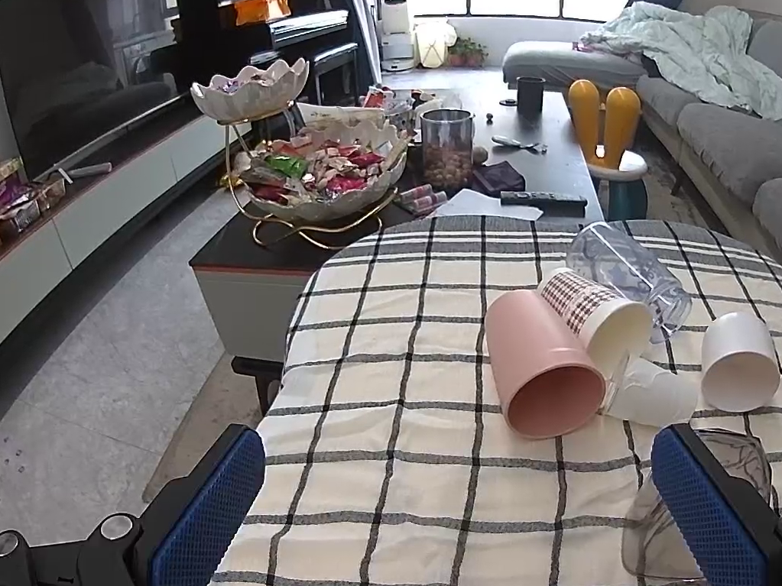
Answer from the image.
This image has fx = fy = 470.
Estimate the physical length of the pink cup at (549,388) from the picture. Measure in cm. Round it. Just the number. 12
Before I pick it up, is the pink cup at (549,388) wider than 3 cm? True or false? True
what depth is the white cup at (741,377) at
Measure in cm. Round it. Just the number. 32
